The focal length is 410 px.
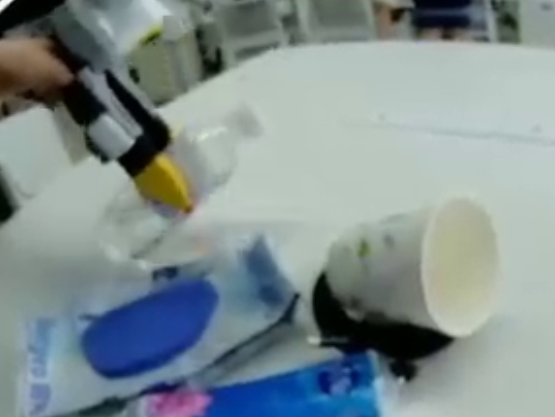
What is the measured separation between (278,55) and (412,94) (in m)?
0.587

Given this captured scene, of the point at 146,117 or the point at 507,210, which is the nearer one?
the point at 507,210

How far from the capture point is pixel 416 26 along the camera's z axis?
8.030ft

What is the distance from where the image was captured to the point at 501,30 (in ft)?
8.158

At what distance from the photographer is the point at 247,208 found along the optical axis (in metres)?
0.394

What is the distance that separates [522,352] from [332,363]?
0.111 meters

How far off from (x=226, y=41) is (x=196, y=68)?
1.600 feet

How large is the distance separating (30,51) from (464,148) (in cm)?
41.5

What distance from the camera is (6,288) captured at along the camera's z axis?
0.386 meters

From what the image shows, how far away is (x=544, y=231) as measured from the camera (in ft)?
0.893

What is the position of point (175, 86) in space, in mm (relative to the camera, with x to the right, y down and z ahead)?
(-950, -1170, 3689)

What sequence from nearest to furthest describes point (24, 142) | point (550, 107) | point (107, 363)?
point (107, 363)
point (550, 107)
point (24, 142)

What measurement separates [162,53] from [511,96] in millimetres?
3566

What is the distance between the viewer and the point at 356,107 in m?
0.579

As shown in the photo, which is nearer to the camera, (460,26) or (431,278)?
(431,278)

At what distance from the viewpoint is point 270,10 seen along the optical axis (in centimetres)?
296.7

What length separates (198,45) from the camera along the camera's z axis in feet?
11.349

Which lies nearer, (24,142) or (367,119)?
(367,119)

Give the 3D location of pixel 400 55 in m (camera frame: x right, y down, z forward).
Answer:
(0.261, -0.341, 0.828)

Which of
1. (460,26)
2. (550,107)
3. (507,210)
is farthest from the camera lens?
(460,26)

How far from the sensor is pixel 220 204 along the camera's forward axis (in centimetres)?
41.5

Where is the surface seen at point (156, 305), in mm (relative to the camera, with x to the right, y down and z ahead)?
(-88, 68, 284)
